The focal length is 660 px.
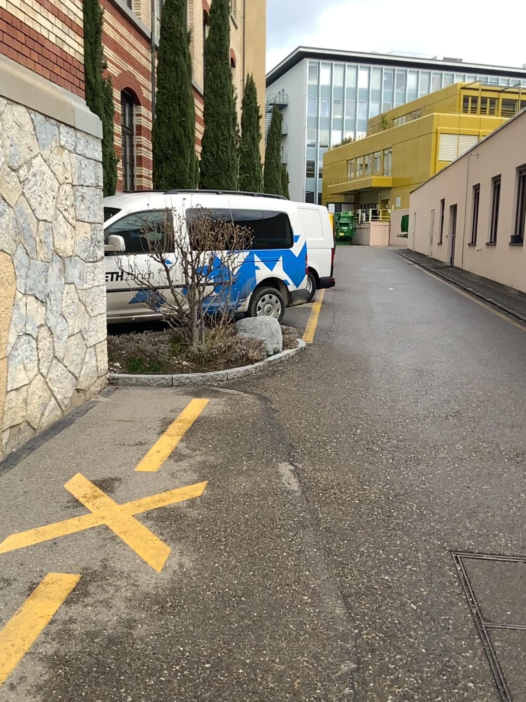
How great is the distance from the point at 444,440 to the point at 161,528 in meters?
2.27

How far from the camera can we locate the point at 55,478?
388cm

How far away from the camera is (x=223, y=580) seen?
9.38 feet

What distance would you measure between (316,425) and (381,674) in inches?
107

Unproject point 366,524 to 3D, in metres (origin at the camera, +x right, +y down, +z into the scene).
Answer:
(0.54, 0.90, 3.44)

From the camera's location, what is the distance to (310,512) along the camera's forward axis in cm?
356

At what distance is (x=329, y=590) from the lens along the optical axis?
282 cm

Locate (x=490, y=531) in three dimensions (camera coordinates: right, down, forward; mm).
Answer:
(1175, 927, 3406)

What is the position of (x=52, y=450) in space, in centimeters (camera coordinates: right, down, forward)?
(-137, 64, 432)

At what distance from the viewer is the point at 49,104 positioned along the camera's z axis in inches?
180

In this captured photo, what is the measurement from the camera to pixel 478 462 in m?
4.30

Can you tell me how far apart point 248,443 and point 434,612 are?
2.06 metres

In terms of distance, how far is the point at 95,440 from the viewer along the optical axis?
450 centimetres

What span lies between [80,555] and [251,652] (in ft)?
3.29

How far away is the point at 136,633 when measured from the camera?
2.48 meters

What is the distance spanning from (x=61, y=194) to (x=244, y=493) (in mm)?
2662

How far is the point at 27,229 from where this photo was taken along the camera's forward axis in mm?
4390

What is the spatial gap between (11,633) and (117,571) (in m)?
0.54
